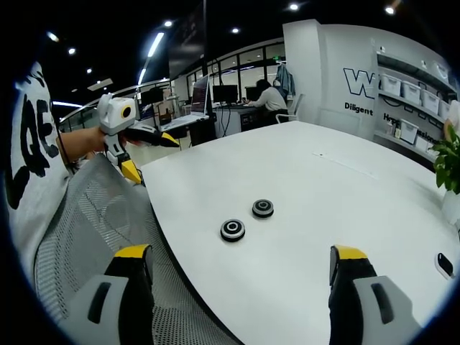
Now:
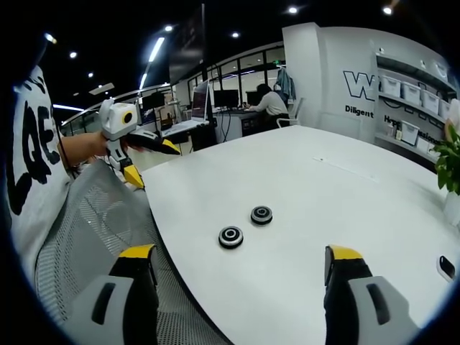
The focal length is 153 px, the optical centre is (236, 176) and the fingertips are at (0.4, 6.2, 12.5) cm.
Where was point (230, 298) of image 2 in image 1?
[232, 292]
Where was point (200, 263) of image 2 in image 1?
[201, 256]
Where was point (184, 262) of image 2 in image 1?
[185, 256]
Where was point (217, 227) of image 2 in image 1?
[218, 221]
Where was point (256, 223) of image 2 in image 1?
[258, 216]
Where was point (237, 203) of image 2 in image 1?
[237, 198]
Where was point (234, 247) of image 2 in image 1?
[236, 240]
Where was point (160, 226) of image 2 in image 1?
[160, 219]
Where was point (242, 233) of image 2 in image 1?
[244, 227]
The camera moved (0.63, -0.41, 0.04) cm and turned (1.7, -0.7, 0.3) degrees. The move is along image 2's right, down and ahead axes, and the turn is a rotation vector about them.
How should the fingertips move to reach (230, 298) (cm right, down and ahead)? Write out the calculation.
Match in image 1: (232, 292)
Lens distortion: too large to triangulate
Depth ≈ 16.2 cm
Right of the camera ≈ -0.8 cm
Down from the camera ≈ 16.9 cm
Offset = (right, down, depth) − fingertips = (-0.8, 16.9, 16.2) − (0.4, 6.2, 12.5) = (-1.2, 10.7, 3.7) cm
Between the fingers? no
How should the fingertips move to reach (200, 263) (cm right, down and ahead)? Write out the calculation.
Match in image 1: (201, 256)
Lens distortion: too large to triangulate
Depth ≈ 21.8 cm
Right of the camera ≈ -6.0 cm
Down from the camera ≈ 14.3 cm
Offset = (right, down, depth) − fingertips = (-6.0, 14.3, 21.8) − (0.4, 6.2, 12.5) = (-6.4, 8.1, 9.3) cm
Between the fingers? no
